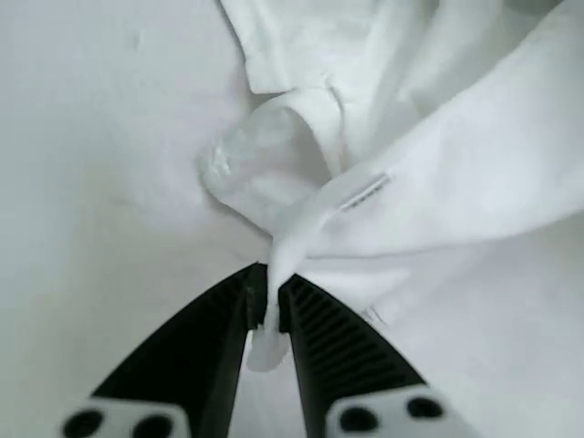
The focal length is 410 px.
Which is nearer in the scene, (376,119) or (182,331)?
(182,331)

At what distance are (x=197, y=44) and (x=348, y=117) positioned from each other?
0.279 feet

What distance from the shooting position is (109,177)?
0.734 ft

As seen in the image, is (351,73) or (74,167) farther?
(74,167)

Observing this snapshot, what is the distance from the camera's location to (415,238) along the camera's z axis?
16.1 centimetres

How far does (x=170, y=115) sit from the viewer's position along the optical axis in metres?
0.21

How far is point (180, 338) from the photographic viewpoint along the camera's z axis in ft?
0.32

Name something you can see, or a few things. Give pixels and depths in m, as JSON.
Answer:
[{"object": "small label", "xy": [365, 192], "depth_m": 0.148}]

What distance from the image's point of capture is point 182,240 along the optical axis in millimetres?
216

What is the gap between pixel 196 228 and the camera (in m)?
0.21

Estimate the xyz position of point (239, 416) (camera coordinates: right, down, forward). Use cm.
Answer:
(-2.7, 10.2, 21.5)

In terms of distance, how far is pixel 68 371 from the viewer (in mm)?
242

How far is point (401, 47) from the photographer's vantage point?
179 millimetres

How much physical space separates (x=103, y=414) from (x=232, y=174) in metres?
0.14

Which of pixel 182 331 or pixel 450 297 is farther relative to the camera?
pixel 450 297

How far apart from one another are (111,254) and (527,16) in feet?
0.74

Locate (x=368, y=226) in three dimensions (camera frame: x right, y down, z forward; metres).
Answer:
(0.029, 0.003, 0.156)

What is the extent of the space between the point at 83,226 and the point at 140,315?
0.06m
